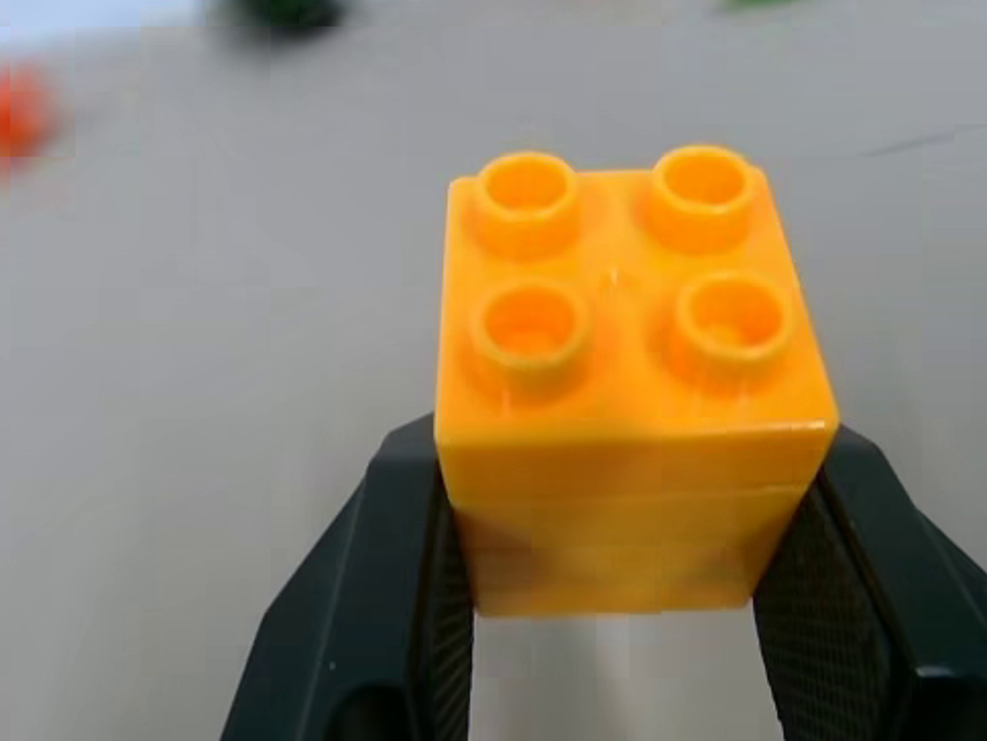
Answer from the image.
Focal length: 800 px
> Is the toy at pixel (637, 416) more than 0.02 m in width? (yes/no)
Yes
